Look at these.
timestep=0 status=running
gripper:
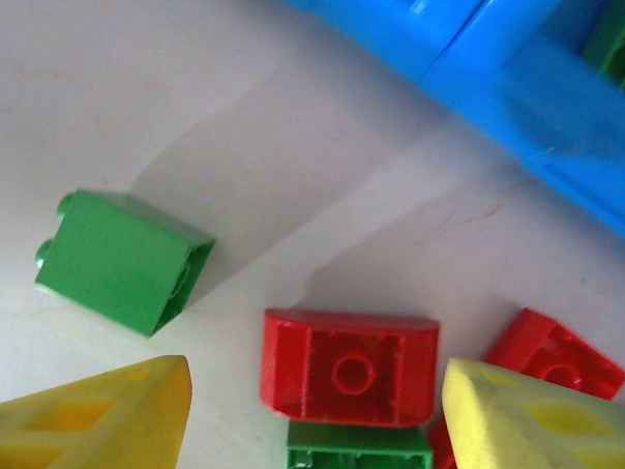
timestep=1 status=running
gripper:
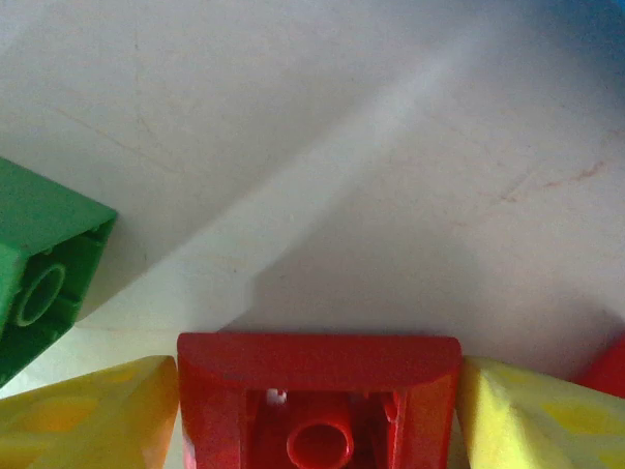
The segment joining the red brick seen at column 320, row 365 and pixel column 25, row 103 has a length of 82 mm.
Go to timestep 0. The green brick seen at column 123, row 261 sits 121 mm from the camera.
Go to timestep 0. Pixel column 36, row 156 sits 149 mm from the camera.
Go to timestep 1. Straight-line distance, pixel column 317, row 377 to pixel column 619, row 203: 78 mm.
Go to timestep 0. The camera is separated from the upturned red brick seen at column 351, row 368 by 138 mm.
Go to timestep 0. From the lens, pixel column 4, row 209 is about 150 mm away.
